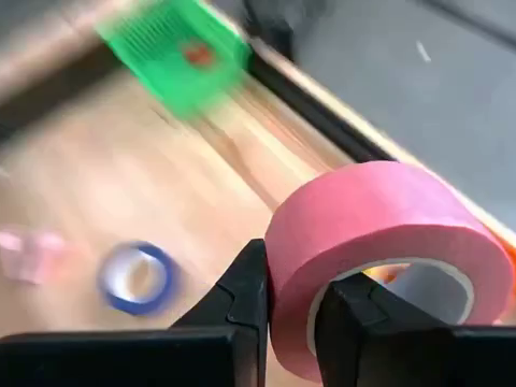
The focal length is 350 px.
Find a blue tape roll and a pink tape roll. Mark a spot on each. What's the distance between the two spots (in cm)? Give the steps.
Blue tape roll: at (132, 254), depth ≈ 31.6 cm
Pink tape roll: at (375, 215), depth ≈ 7.1 cm
Offset across the image ≈ 14.6 cm
Depth offset = 31.6 - 7.1 = 24.5 cm
Distance = √(offset across the image² + depth offset²) = √(14.6² + 24.5²) = 28.5 cm
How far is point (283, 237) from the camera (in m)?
0.085
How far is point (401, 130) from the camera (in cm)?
130.9
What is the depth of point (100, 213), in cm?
36.7
